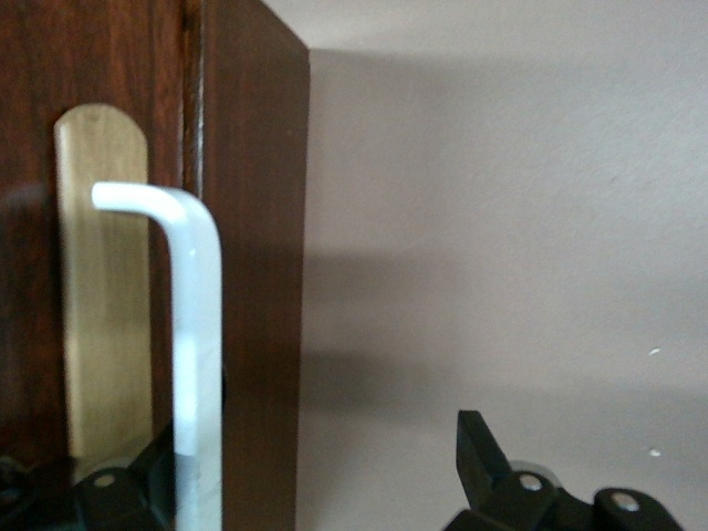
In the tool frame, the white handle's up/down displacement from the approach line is 8.1 cm up.
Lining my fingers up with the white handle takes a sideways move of 3.6 cm to the left.
